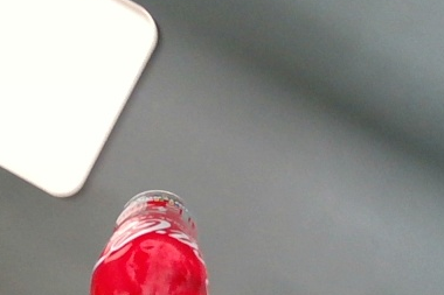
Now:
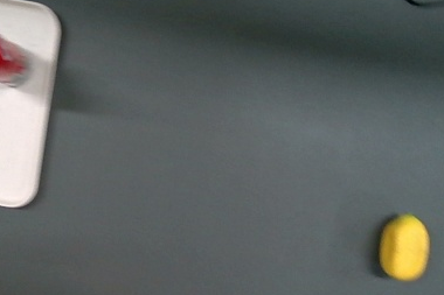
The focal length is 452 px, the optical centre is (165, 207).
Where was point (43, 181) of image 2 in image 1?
[90, 178]
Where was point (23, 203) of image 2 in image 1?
[66, 195]
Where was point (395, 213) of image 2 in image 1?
out of view
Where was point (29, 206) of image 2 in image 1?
[70, 199]
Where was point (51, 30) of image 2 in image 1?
[150, 39]
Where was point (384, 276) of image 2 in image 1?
out of view
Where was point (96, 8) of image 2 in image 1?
[197, 32]
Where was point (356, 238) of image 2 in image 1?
out of view
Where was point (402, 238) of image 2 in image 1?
out of view
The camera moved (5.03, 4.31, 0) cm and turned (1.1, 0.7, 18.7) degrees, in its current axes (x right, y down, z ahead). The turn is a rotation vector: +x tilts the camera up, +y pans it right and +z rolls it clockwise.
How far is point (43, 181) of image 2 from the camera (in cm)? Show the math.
Match in image 1: (90, 178)
Lens distortion: small
With the camera's turn undone = (90, 178) rotated by (-1.1, -0.7, -18.7) degrees = (81, 213)
Shift in x = 81 - 43 = 38 px
Pixels from centre = 81 - 165 = -84 px
Depth = (focal length * move right - pixels from centre * move ahead) / shift = (452 * 5.03 - (-84) * 0) / 38 = (2273.56 - 0) / 38 = 2273.56 / 38 = 59.8 cm
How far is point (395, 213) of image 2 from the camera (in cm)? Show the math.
Match in image 1: out of view, so can't triangulate
Estimated depth ≈ 61.2 cm
